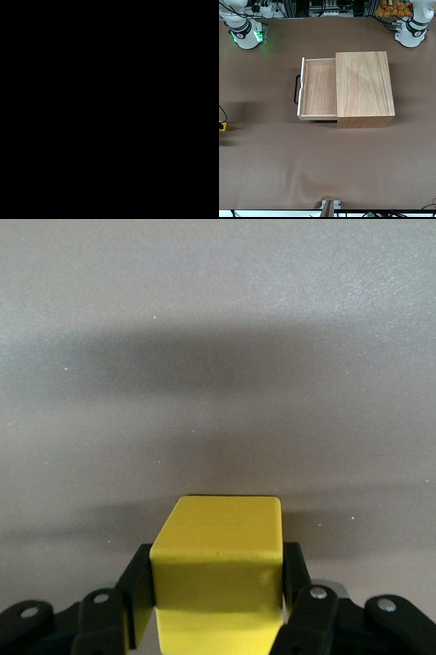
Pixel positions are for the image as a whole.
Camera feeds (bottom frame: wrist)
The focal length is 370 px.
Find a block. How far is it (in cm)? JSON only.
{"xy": [216, 566], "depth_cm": 13.5}
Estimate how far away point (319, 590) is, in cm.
11.6
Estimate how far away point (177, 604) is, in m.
0.14
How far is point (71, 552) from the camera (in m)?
0.20
